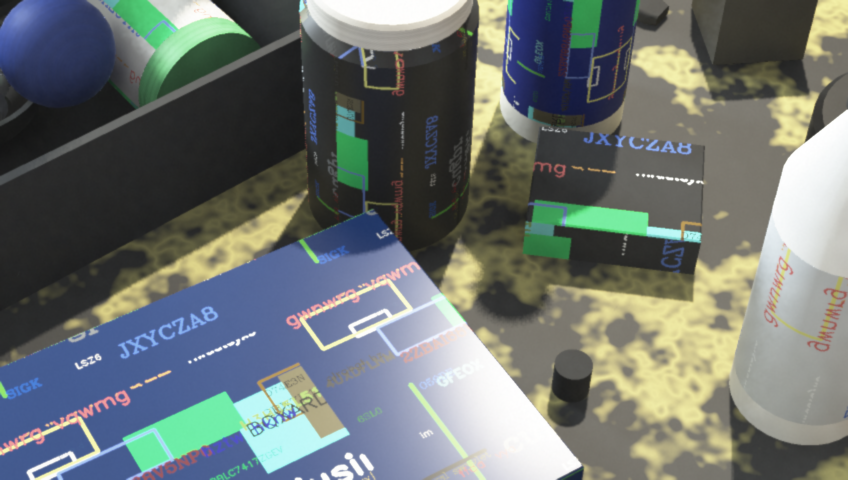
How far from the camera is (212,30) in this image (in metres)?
0.786

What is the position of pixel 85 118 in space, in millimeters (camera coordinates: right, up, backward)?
(-177, 64, -837)

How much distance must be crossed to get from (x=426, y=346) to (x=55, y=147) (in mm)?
268

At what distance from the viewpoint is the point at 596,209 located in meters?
0.770

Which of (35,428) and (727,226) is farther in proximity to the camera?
(727,226)

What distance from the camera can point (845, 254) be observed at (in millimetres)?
619

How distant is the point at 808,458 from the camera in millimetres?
704

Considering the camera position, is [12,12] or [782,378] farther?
[12,12]

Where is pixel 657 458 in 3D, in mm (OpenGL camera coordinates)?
(103, -96, -702)

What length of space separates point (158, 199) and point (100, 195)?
3.6 centimetres

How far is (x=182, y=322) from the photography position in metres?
0.663

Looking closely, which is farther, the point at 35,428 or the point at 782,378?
the point at 782,378

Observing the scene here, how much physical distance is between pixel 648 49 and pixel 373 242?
26.5cm

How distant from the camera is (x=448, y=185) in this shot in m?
0.756

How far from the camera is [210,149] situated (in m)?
0.781

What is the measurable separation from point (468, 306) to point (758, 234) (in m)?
0.153

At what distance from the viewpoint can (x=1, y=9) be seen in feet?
2.940

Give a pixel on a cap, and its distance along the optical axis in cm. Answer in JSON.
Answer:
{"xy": [572, 375], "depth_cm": 71.1}
